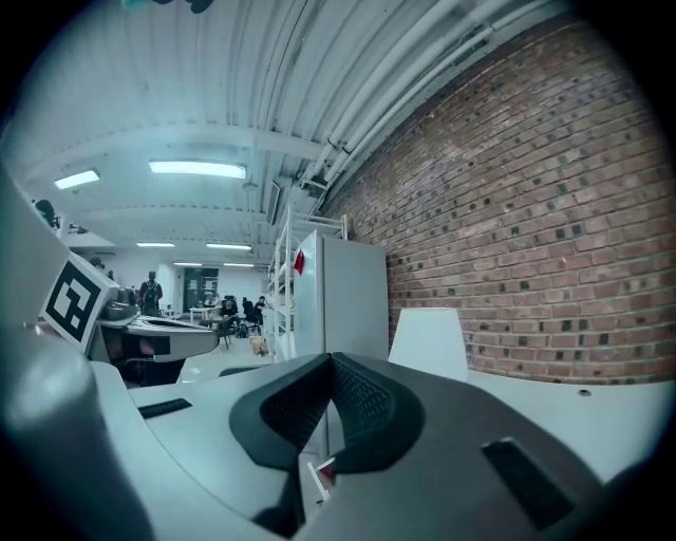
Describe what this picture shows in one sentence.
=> A wide-angle view past a gripper's dark, textured fingers shows a large indoor workspace with a brick wall, a tall pale cabinet-like unit, ceiling lights and several people in the background.
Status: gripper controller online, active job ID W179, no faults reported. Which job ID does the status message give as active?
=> Job ID W179
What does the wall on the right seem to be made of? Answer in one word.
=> Brick
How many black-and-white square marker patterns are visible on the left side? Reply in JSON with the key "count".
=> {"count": 1}
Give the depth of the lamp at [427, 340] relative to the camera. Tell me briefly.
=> The camera is separated from the lamp at [427, 340] by 0.301 m.
